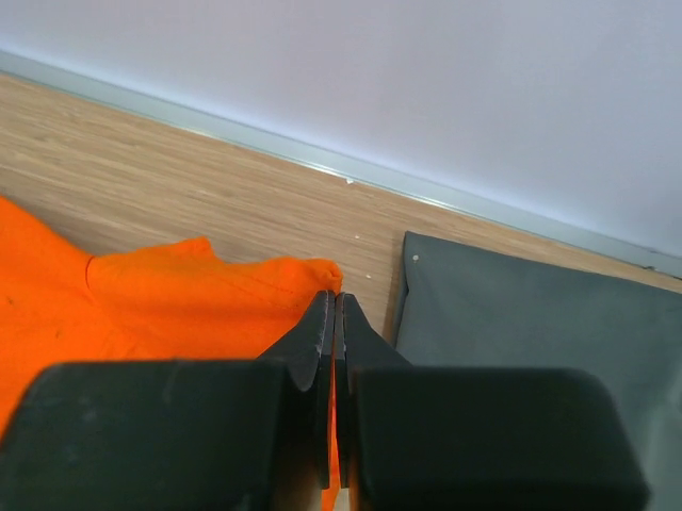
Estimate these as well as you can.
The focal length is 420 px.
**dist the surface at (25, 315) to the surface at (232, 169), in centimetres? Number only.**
18.8

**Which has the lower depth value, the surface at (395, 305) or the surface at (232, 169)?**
surface at (395, 305)

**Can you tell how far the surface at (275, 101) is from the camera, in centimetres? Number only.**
37.1

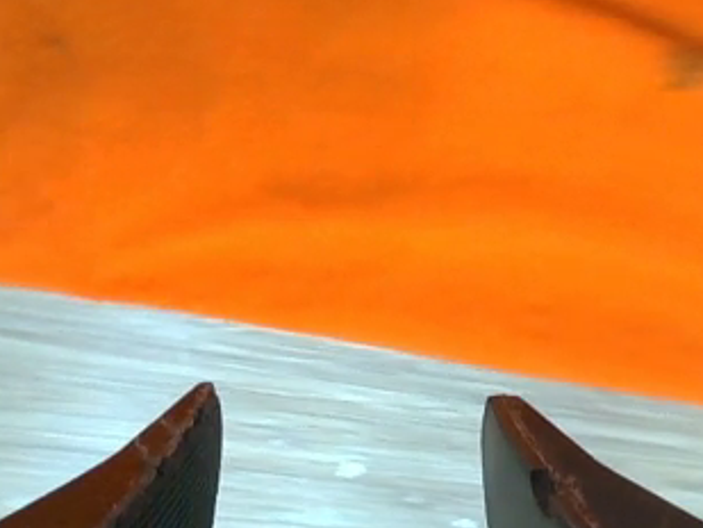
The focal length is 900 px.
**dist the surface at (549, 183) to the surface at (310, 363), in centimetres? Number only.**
7.6

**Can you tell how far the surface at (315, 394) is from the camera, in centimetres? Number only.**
23.7

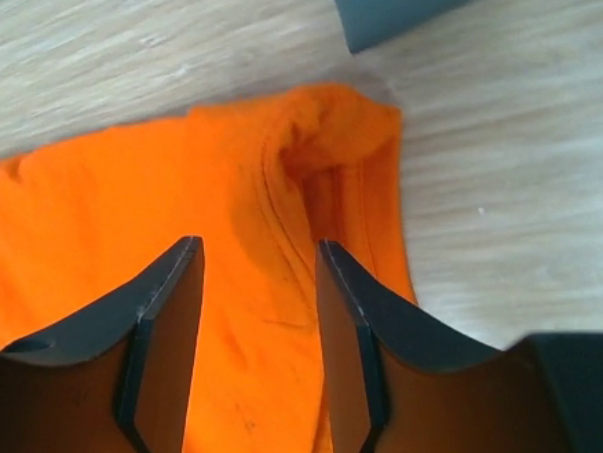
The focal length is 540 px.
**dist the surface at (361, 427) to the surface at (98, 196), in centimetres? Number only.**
19.6

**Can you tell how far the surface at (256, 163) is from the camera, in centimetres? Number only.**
17.8

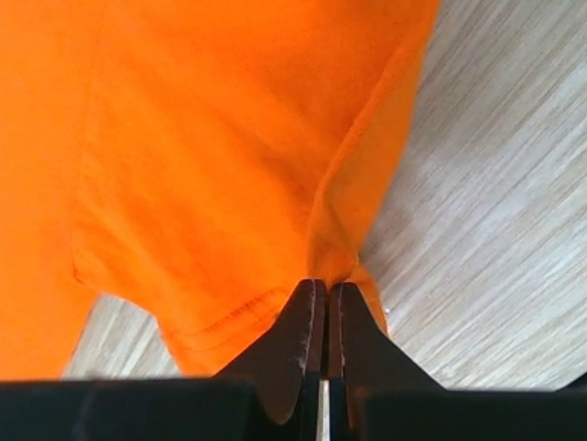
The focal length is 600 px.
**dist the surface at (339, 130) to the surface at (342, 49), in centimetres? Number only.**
2.4

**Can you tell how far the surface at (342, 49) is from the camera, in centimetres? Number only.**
15.9

